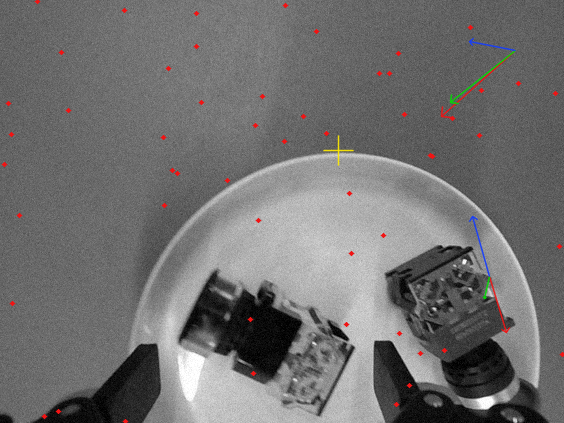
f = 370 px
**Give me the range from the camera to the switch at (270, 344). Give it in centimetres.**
15 cm

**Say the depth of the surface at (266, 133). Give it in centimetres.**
18 cm

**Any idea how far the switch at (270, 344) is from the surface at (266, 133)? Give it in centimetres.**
10 cm

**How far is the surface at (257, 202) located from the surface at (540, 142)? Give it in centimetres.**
15 cm

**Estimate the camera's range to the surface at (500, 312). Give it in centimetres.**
15 cm

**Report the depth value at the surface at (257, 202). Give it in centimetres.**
17 cm

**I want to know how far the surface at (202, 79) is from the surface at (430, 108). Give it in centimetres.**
12 cm

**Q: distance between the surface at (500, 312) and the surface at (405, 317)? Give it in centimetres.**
4 cm

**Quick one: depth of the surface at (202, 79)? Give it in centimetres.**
18 cm

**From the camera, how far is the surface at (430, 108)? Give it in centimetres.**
18 cm

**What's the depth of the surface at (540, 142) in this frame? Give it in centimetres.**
19 cm

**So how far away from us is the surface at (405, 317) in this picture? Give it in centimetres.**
18 cm

